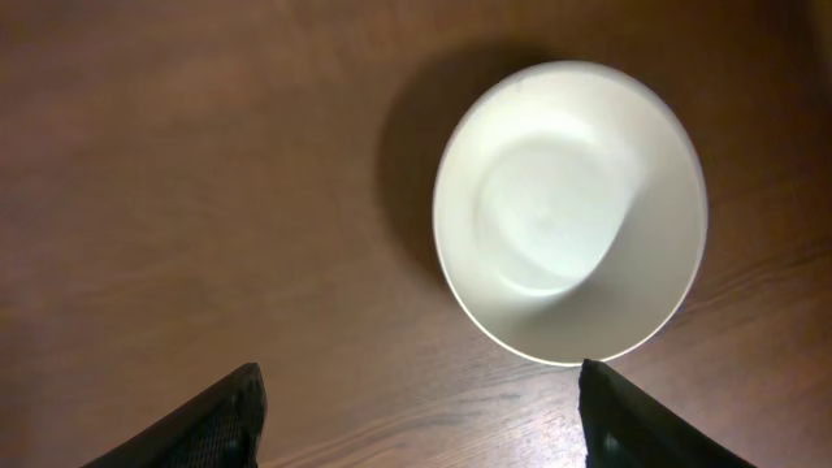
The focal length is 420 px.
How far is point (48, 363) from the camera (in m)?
0.268
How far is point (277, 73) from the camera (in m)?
0.300
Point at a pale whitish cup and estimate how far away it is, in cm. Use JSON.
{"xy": [570, 203], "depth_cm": 34.1}
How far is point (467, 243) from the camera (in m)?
0.313
